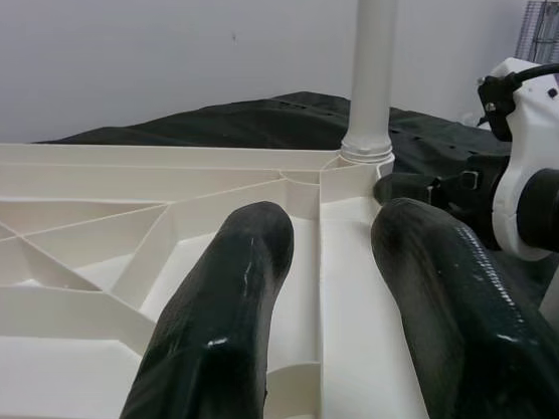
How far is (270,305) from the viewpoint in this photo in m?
0.08

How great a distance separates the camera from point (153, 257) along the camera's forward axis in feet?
0.82

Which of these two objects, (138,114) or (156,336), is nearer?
(156,336)

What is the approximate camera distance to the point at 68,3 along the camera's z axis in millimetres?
467

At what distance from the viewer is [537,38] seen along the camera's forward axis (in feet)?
3.44

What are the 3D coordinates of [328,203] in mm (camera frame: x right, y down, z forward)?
(40, -5, 330)

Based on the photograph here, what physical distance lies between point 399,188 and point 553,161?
0.313ft

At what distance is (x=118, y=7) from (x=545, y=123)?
49.3 cm

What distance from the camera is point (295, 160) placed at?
13.75 inches

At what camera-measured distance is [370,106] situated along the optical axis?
33.7cm

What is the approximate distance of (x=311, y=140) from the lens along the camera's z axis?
1.618ft

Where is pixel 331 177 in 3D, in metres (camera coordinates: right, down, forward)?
(0.042, -0.026, 0.328)

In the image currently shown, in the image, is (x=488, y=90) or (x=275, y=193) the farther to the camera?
(x=275, y=193)

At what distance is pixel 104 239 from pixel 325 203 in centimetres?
16.5

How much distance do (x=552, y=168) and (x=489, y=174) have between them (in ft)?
0.11

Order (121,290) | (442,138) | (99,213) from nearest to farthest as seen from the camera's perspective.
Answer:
(121,290) → (99,213) → (442,138)

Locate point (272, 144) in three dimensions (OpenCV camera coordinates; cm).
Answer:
(-0.8, -7.7, 47.8)

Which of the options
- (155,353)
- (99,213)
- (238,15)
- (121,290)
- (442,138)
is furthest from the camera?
(238,15)

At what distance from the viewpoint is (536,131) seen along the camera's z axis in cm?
21.8

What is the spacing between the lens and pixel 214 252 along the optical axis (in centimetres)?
7.4

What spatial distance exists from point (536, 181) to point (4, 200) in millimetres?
361

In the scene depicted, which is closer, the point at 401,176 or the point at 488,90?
the point at 488,90

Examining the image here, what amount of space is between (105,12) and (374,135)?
1.228ft
